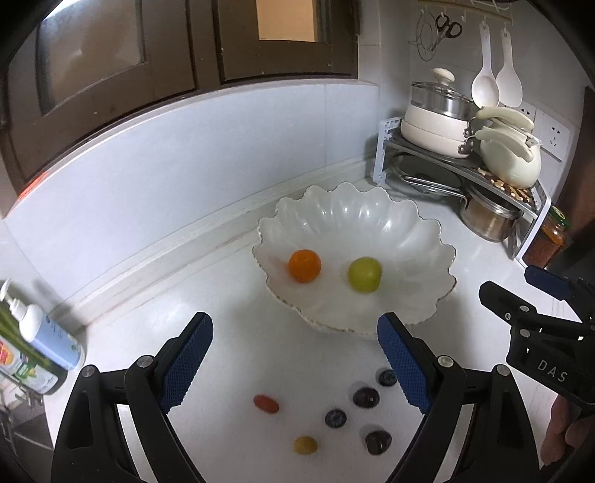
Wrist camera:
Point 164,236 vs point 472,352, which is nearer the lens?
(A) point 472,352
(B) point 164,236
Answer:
(A) point 472,352
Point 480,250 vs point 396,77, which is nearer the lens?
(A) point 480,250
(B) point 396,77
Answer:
(A) point 480,250
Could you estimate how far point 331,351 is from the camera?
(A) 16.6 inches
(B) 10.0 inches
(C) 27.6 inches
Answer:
(B) 10.0 inches
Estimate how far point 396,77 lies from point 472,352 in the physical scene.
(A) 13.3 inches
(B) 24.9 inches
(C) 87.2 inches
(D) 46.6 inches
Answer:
(B) 24.9 inches
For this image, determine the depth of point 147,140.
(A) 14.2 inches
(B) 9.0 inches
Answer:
(B) 9.0 inches
